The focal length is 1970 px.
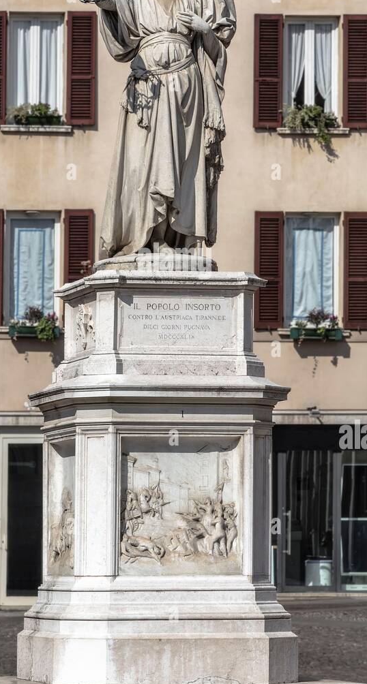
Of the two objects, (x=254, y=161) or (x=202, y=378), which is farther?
(x=254, y=161)

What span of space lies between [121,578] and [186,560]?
552 millimetres

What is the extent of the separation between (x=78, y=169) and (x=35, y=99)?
146 cm

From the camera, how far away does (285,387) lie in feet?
51.5

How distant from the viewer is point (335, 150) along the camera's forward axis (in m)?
33.3

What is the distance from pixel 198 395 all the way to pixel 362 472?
18.3 m

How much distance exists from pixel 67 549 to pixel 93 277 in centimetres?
216

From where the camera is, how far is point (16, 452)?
1295 inches

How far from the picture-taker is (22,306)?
33.1 m

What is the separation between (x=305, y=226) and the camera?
33472 mm

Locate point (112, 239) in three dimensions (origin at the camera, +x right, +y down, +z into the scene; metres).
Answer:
(-0.58, -0.84, 16.18)

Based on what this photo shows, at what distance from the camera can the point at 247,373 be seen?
15.5 m

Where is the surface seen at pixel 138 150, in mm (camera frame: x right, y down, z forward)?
(-368, -1576, 16230)

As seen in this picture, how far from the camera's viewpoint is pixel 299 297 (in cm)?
3338

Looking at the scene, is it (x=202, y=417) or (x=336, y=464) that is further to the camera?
(x=336, y=464)

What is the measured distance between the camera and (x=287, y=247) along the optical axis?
3339cm

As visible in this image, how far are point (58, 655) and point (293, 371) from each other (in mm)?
18407

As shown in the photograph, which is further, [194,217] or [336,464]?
[336,464]

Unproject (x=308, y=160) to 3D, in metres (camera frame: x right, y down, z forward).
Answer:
(2.11, -3.07, 33.29)

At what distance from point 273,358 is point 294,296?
3.75 feet

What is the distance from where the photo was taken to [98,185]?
33.0 meters
